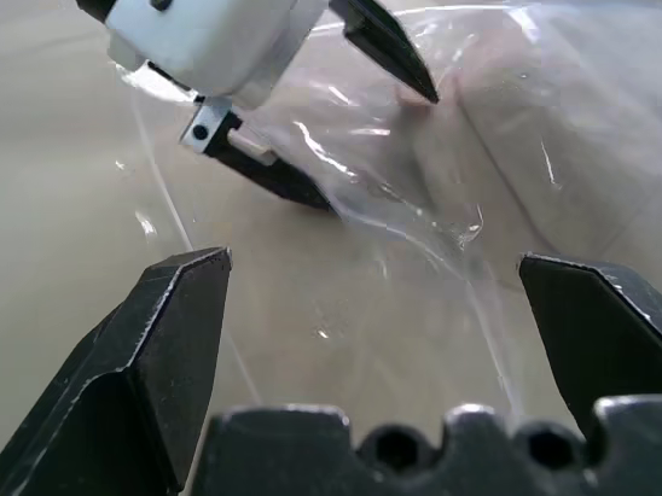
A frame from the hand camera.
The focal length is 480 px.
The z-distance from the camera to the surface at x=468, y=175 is 205 mm.
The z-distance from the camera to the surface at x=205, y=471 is 47 mm.
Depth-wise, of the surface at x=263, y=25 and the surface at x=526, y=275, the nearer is the surface at x=526, y=275.
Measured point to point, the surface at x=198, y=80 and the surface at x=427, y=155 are 118 mm apart.
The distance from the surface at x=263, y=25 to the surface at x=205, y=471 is 107 mm.
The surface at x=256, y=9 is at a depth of 116 mm.
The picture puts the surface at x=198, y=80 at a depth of 124 mm.
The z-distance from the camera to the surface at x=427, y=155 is 214 mm.
